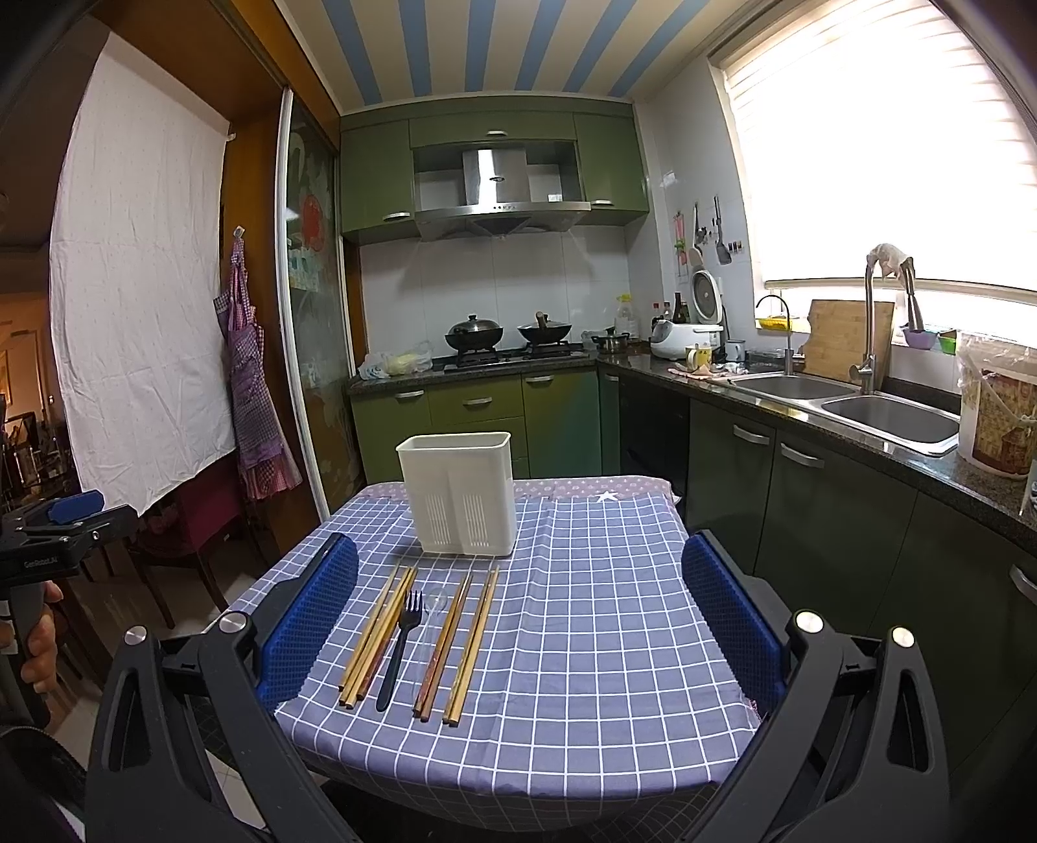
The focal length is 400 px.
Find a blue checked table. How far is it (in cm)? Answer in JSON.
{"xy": [597, 649], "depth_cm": 34.0}
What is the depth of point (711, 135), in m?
1.36
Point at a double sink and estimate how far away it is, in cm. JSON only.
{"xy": [856, 403], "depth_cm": 76.5}
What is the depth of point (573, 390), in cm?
203.3
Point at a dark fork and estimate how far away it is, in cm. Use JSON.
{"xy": [399, 642], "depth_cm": 36.2}
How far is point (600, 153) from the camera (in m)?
1.88
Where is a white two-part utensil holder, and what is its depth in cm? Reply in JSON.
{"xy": [457, 495], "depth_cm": 50.3}
